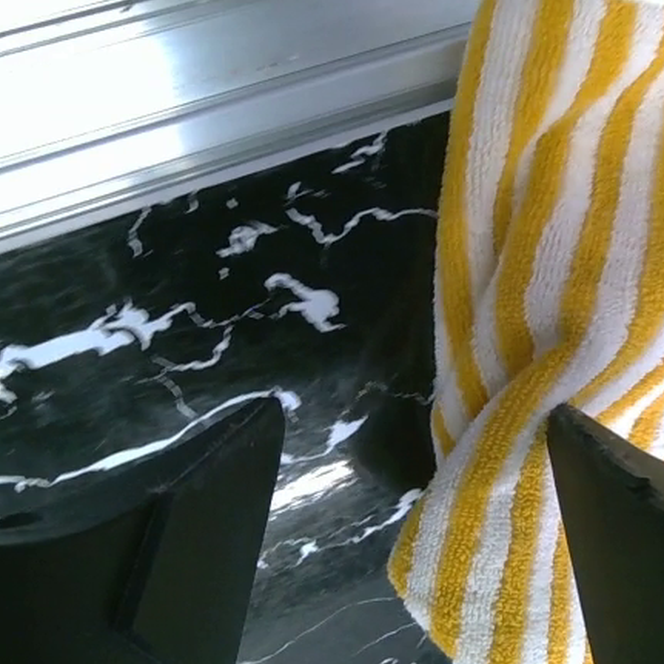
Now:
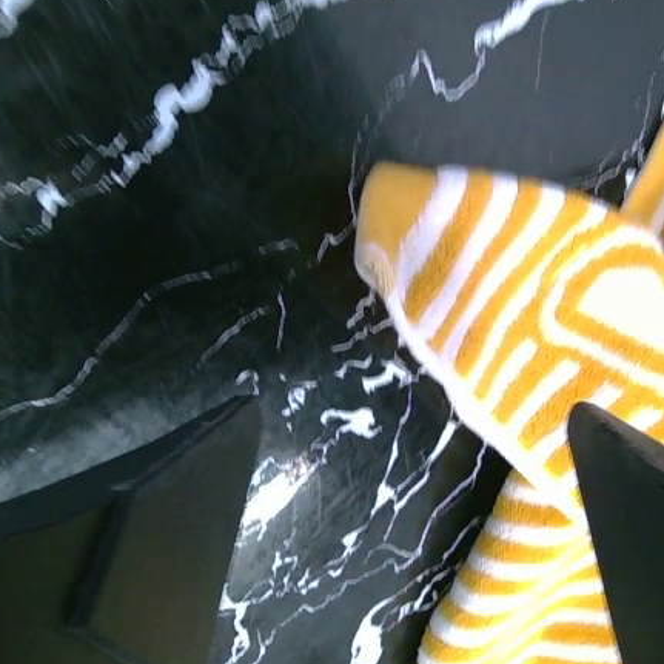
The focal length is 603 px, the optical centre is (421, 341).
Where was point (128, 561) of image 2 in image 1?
on the gripper
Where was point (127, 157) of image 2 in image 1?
[367, 526]
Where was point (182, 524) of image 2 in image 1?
on the gripper
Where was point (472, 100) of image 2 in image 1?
hidden
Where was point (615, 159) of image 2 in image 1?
out of view
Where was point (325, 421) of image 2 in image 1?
out of view
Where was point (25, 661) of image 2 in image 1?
on the gripper
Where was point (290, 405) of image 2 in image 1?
out of view
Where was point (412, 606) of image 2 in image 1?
out of view
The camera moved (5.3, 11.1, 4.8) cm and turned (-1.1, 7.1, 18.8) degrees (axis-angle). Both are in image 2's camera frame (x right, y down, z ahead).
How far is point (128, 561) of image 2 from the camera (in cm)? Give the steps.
In image 1: it moves with the camera, so can't triangulate
Estimated depth ≈ 8.5 cm
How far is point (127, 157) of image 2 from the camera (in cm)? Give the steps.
In image 1: (367, 526)
Lens distortion: small
Without the rotation = (367, 526) rotated by (1.1, -7.1, -18.8) degrees = (354, 536)
Parallax in y = 536 − 157 = 379 px
Pixels from centre = 536 − 341 = 195 px
Depth = (focal length × move down − pixels from centre × move ahead) / parallax = (603 × 11.1 − 195 × 4.8) / 379 = (6693.3 − 936) / 379 = 5757.3 / 379 = 15.2 cm
